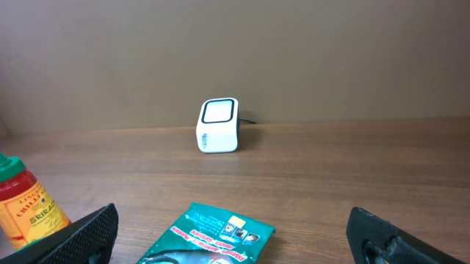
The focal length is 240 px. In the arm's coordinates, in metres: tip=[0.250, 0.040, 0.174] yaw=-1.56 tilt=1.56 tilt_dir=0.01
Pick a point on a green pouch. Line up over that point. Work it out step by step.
Green pouch: at (213, 237)
Going straight down, the gripper lands: below the image
Error right in the image ≈ -0.047 m
Error up in the image ≈ 0.144 m
Image right, in the arm's axes = (cos(yaw), sin(yaw)) = (cos(-1.56), sin(-1.56)) = (0.011, -1.000)
Image up, in the arm's axes = (-sin(yaw), cos(yaw)) = (1.000, 0.011)
Move = error right × image right + error up × image up = -0.047 × (0.011, -1.000) + 0.144 × (1.000, 0.011) = (0.143, 0.049) m
Target = tip + move = (0.250, 0.040) + (0.143, 0.049) = (0.393, 0.089) m
Length of the move = √(0.143² + 0.049²) = 0.151 m
Lined up before moving (within 0.02 m)? 0.151 ≥ 0.02, so no
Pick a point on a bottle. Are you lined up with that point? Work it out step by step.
Bottle: at (33, 218)
Going straight down, the gripper lands: below the image
Error right in the image ≈ -0.244 m
Error up in the image ≈ 0.130 m
Image right, in the arm's axes = (cos(yaw), sin(yaw)) = (cos(-1.56), sin(-1.56)) = (0.011, -1.000)
Image up, in the arm's axes = (-sin(yaw), cos(yaw)) = (1.000, 0.011)
Move = error right × image right + error up × image up = -0.244 × (0.011, -1.000) + 0.130 × (1.000, 0.011) = (0.127, 0.245) m
Target = tip + move = (0.250, 0.040) + (0.127, 0.245) = (0.377, 0.285) m
Length of the move = √(0.127² + 0.245²) = 0.276 m
Lined up (within 0.02 m)? 0.276 ≥ 0.02, so no
